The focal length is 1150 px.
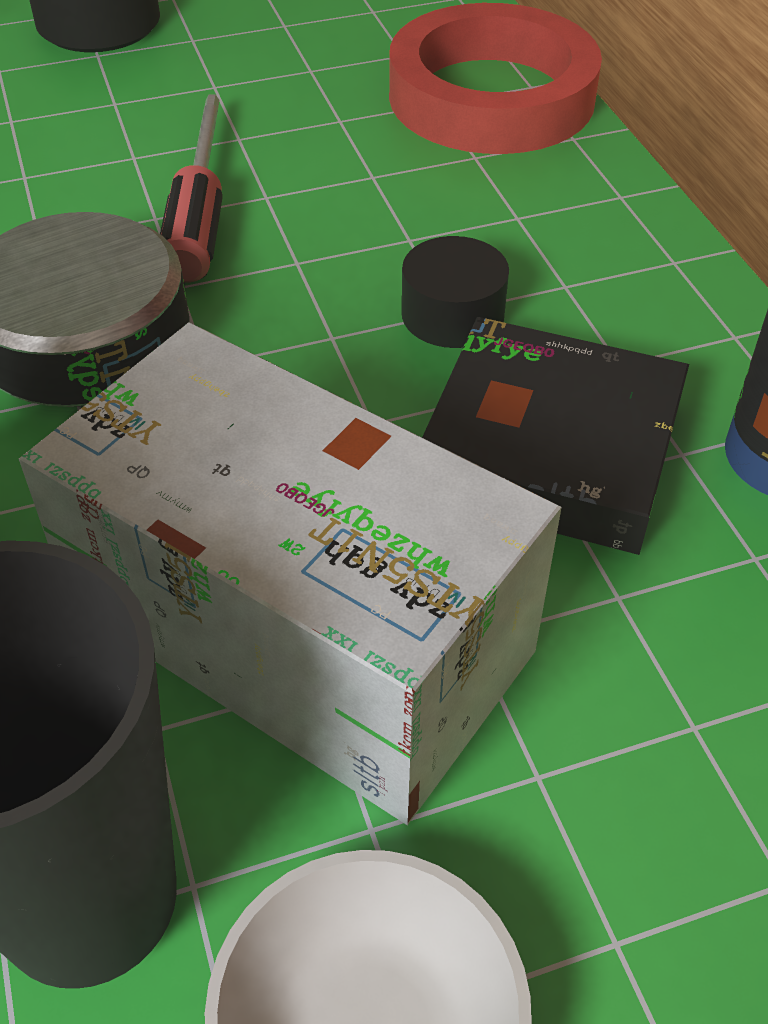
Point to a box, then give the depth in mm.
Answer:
(304,558), 303 mm

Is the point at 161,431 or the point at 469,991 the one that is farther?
the point at 161,431

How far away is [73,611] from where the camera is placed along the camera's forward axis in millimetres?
264

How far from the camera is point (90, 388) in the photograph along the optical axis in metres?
0.432

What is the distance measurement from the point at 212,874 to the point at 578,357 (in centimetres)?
22.7

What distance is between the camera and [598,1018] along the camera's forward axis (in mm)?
297

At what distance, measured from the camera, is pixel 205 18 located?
2.121 feet

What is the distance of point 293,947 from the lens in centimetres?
30.0

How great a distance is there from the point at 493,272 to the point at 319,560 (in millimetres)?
200

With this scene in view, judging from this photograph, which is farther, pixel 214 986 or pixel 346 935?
pixel 346 935

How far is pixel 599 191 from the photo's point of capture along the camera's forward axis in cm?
53.8

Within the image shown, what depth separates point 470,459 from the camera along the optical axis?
0.396 meters

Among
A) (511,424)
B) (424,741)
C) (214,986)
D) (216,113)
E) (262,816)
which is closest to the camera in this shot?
(214,986)

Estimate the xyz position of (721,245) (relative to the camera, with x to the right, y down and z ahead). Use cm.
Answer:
(15.0, -11.8, 51.1)

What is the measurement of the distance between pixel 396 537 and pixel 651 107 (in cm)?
79.0

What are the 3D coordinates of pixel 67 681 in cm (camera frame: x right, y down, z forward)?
(-7.8, 4.2, 28.4)

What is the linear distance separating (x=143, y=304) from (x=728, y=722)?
253mm

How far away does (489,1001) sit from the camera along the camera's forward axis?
11.33 inches

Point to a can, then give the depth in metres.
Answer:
(83, 304), 0.429 metres
